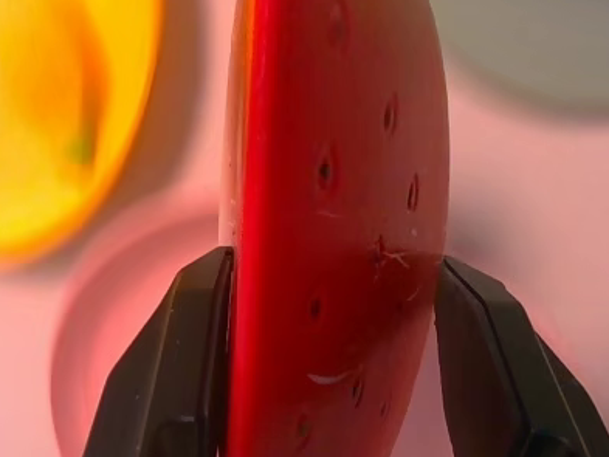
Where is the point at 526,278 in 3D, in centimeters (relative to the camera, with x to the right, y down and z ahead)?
(6.5, 1.5, 18.0)

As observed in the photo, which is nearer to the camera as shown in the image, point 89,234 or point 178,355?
point 178,355

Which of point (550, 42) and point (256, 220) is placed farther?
point (550, 42)

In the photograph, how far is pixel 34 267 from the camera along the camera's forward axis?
248 mm

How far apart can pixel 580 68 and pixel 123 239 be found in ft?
0.496

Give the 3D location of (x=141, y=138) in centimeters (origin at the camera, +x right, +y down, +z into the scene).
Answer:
(-5.8, -3.2, 21.5)

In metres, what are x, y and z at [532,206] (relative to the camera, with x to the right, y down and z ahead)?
(0.064, -0.006, 0.175)

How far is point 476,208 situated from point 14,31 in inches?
6.78

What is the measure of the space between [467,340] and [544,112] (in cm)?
8.5

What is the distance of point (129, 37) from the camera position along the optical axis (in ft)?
0.631

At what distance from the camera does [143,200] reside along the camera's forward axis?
220mm

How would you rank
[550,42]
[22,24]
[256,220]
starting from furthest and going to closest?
[22,24] > [550,42] > [256,220]

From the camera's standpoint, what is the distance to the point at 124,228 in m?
0.219

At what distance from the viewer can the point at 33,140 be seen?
0.742ft

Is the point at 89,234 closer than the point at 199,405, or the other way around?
the point at 199,405

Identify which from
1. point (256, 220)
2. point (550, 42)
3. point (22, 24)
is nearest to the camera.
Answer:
point (256, 220)

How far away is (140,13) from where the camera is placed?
187 mm

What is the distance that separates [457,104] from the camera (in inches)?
6.90

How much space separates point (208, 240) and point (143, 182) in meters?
0.033

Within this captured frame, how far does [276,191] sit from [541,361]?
0.167 feet

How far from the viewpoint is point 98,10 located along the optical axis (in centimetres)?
20.0

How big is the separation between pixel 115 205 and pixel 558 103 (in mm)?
152

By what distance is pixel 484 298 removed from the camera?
10.8 centimetres
